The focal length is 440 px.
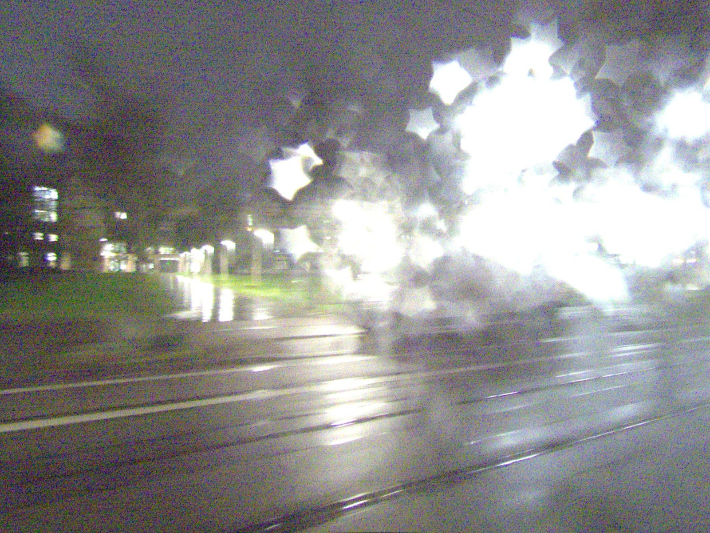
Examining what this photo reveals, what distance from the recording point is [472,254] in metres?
10.5

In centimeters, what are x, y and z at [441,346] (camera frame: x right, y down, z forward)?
(185, 163, 919)

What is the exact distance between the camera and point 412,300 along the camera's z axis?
9.71 metres

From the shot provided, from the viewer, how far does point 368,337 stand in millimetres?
10038

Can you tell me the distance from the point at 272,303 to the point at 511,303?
936 centimetres

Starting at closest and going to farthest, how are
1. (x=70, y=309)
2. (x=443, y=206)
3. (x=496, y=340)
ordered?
(x=496, y=340), (x=70, y=309), (x=443, y=206)

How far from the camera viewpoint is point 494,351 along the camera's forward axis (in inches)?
423

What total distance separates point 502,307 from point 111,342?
8644 millimetres

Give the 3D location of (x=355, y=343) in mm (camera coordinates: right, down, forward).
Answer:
(21, 1570, 9293)

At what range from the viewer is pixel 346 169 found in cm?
1735

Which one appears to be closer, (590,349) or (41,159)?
(590,349)

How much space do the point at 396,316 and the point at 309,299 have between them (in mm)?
8355

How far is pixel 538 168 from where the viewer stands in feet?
43.5

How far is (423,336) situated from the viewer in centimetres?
1050

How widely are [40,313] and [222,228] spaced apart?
91.1 ft

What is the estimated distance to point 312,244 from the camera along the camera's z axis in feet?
226

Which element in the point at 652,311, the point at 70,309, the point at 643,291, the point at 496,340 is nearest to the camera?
the point at 496,340

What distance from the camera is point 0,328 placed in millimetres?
10156

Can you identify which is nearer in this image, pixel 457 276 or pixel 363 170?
pixel 457 276

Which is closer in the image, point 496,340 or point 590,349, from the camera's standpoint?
point 590,349

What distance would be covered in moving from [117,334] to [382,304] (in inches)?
211

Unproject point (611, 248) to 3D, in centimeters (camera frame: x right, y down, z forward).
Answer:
(1657, -110, 2730)

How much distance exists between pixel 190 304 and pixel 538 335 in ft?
37.1
